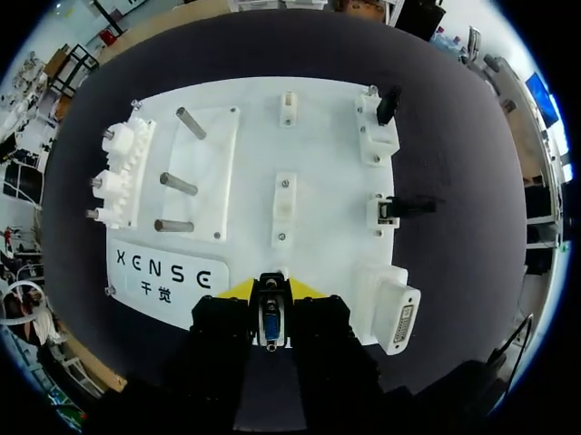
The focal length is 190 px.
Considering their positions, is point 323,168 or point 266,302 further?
point 323,168

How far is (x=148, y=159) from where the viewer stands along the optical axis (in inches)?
6.25

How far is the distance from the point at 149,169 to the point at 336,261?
195mm

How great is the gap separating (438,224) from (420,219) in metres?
0.027

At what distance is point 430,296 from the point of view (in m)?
0.140

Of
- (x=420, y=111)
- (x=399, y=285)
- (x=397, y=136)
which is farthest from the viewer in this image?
(x=420, y=111)

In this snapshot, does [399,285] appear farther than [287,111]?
No

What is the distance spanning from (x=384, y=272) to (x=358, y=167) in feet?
0.282

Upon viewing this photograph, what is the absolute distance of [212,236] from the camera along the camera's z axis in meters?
0.143

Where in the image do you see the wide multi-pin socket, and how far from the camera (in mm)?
(398, 312), 83 mm

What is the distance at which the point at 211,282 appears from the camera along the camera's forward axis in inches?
5.71

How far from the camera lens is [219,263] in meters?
0.146

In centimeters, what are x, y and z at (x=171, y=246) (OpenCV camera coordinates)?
(-9.6, 3.0, 14.9)

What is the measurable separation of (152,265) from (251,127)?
15.8 cm

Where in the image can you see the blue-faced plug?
(271, 323)

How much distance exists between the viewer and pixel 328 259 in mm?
144

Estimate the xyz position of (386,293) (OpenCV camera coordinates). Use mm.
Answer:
(68, 52, 101)

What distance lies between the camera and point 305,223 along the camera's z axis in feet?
0.482

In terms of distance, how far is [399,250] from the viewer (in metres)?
0.147

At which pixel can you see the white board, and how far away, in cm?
(319, 154), 15.0 cm
